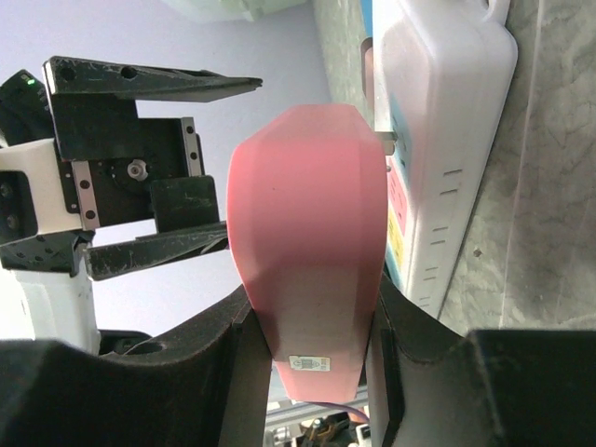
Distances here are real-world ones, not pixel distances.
Measured point to point, pixel (431, 48) and pixel (40, 185) are 25 cm apart.
In the real scene, pixel (397, 272) and pixel (275, 90) are separated by 62 cm, point to point.
Seen from the camera, pixel (397, 272) lies at a depth of 27 cm.
